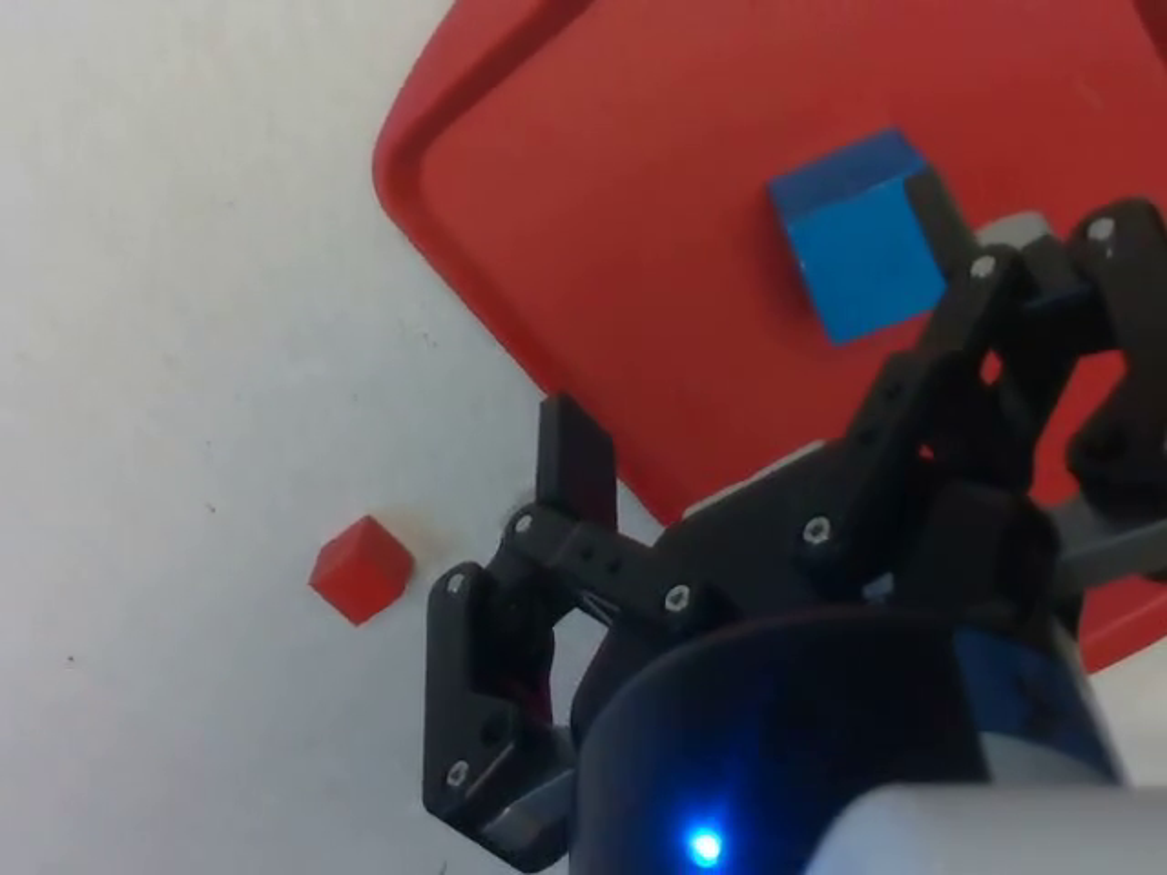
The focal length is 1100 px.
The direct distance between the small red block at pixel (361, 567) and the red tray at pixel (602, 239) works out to 16.9 cm.
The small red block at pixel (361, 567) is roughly 3.9 cm across.
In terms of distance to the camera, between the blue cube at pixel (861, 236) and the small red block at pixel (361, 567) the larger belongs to the small red block.
